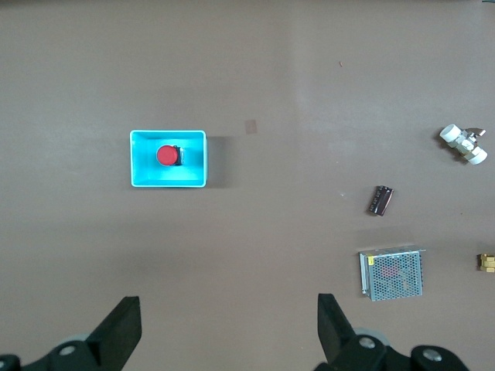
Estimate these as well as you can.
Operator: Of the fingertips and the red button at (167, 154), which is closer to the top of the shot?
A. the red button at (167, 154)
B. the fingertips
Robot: A
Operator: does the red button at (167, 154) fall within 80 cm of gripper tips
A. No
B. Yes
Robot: B
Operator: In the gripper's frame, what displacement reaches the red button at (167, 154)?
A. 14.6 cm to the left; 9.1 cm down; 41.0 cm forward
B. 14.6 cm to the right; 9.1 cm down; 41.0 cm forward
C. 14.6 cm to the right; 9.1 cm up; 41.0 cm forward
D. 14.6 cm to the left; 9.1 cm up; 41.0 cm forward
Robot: D
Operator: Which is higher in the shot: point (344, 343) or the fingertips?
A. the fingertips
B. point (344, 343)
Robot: A
